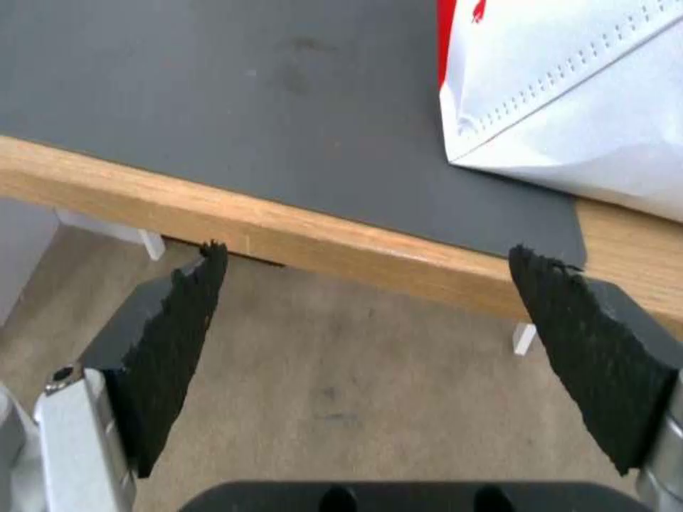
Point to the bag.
(x=569, y=93)
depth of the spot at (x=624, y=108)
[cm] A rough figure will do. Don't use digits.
nineteen centimetres
